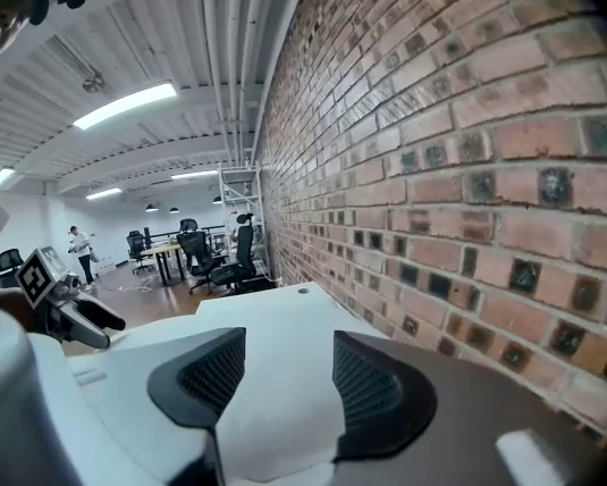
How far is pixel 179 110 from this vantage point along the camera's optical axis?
1.727m

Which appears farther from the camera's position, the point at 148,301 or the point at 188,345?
the point at 148,301

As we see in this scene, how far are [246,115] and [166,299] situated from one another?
3.263 metres

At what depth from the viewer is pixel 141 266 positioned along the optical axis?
355.3 cm

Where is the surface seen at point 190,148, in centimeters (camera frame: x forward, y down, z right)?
(283.7, -197.4, -229.0)

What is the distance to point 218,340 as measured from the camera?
0.222 ft

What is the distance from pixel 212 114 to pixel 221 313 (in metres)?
3.143

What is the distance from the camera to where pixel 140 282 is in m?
2.783

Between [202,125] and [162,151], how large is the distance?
1094 millimetres

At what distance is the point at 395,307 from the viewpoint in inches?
15.57

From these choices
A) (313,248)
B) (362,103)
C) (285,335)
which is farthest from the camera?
(313,248)

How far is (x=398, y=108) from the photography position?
29.1 centimetres

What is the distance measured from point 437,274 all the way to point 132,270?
5902 mm

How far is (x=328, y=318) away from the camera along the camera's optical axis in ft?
1.904

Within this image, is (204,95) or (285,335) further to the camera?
(204,95)

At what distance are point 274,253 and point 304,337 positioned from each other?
1738 mm

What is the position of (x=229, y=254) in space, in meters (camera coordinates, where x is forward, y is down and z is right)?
(2.415, 0.176, -1.100)

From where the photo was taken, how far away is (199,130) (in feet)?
8.558

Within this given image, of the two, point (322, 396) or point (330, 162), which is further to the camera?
point (330, 162)

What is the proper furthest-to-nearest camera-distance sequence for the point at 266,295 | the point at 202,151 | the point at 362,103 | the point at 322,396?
1. the point at 202,151
2. the point at 266,295
3. the point at 362,103
4. the point at 322,396

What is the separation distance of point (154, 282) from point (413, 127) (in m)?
4.337

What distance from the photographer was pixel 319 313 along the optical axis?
61.0 cm

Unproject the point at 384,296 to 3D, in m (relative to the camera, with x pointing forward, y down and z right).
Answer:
(0.434, 0.144, 0.219)
